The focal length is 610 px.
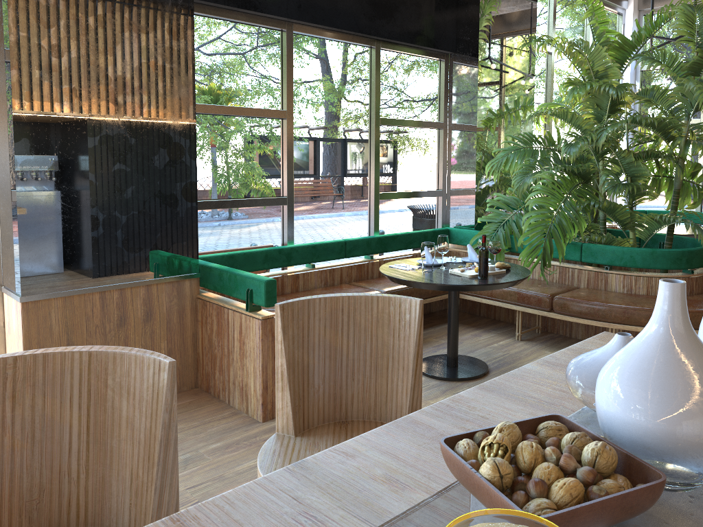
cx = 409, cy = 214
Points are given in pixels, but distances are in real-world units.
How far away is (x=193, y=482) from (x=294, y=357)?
1.51m

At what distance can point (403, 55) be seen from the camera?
5.88 meters

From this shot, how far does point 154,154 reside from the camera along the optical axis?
3.78 metres

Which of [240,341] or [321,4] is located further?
[321,4]

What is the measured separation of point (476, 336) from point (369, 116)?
7.27ft

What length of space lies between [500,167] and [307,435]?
4.37 metres

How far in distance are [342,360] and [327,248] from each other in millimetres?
3212

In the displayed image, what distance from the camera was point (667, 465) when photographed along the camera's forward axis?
24.7 inches

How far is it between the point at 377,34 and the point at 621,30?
201 inches

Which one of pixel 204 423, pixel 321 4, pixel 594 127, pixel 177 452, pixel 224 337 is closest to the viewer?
pixel 177 452

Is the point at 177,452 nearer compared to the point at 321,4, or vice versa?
the point at 177,452

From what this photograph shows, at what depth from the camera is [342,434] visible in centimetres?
186

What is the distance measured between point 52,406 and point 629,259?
447 cm

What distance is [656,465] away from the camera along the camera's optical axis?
63 cm

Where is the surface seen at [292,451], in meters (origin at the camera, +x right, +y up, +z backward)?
(-0.34, -0.68, -1.75)

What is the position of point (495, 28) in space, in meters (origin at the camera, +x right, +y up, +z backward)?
(0.87, 1.89, -6.18)

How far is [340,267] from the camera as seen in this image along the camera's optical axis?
5.26m

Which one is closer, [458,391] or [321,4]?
[458,391]

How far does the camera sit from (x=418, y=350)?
1.91 metres

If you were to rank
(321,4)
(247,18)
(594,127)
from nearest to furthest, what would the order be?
(247,18)
(321,4)
(594,127)

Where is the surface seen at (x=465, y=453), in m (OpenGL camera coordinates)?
(0.06, -0.25, -0.63)

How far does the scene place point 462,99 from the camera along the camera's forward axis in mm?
6192

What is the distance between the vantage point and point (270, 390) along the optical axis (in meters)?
3.59
